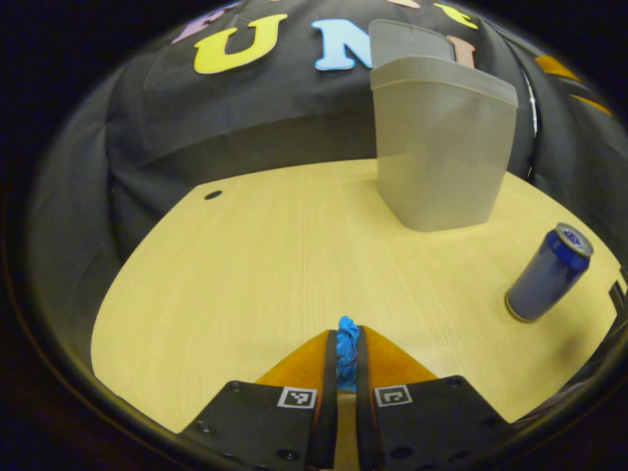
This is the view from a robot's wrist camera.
Operator: Along the viewing direction, how far away is the garbage bin located at (440,144)?
Robot: 202 millimeters.
Operator: please estimate depth for the crumpled paper located at (347,349)
Robot: 113 millimeters.
Operator: Find the distance between the spot at (451,176) and the camera.
Robot: 231 millimeters.
Operator: Kindly provide the distance between the spot at (255,324) and the crumpled paper located at (347,349).
Robot: 129 millimeters.
Operator: Determine whether the spot at (376,199) is located at a distance greater than 950 millimeters from the camera.
Robot: No.
Operator: How far would I have to move to get from the spot at (209,216) to the garbage bin located at (440,144) in a straight line?
Robot: 472 millimeters.
Operator: How far is the spot at (418,333) from where the picture was taken?
Robot: 165 millimeters.
Operator: The spot at (466,282) or the spot at (209,216), farther from camera?
Robot: The spot at (209,216).
